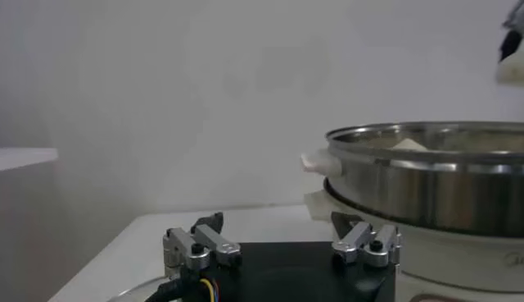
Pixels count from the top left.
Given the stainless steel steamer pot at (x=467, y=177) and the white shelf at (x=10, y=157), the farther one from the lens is the white shelf.
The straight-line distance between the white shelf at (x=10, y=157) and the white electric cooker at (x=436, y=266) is fifty-eight centimetres.
